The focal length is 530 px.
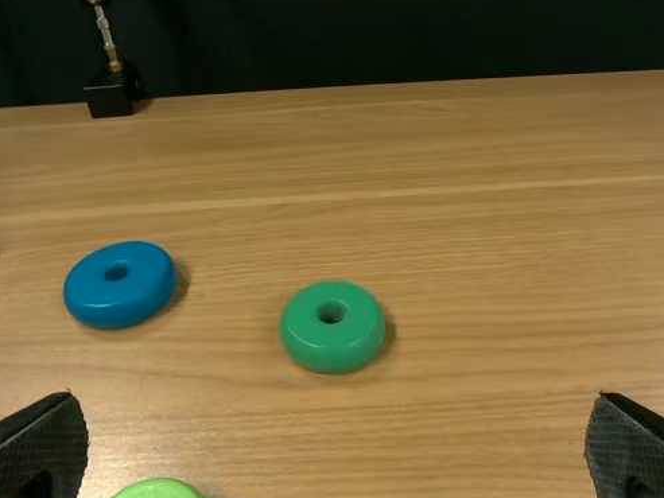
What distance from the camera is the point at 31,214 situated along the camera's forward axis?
420 millimetres

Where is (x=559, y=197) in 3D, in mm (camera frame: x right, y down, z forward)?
(175, -40, 399)

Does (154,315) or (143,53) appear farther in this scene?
(143,53)

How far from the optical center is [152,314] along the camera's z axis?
1.055 feet

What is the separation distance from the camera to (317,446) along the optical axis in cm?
24.8

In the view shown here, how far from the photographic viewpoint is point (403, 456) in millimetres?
241

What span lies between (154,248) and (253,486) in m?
0.173

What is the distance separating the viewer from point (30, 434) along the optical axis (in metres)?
0.081

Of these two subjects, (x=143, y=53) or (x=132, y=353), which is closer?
(x=132, y=353)

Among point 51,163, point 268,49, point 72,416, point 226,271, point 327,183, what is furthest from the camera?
point 268,49

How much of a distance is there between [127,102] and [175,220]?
231mm

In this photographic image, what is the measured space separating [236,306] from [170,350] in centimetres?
4.7

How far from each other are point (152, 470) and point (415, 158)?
0.323 meters

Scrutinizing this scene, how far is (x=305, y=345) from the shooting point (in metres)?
0.273

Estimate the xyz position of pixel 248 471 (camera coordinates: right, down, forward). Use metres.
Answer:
(-0.038, 0.101, 0.240)

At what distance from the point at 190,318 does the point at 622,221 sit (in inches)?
12.02

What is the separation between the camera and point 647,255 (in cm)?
34.1

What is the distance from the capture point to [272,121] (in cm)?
53.0

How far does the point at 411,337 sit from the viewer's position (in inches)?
11.73

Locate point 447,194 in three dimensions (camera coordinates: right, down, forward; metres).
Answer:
(0.091, -0.043, 0.411)

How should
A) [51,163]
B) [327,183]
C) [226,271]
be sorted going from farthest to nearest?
[51,163], [327,183], [226,271]

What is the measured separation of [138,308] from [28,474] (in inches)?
9.41

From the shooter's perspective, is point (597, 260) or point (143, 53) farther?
point (143, 53)
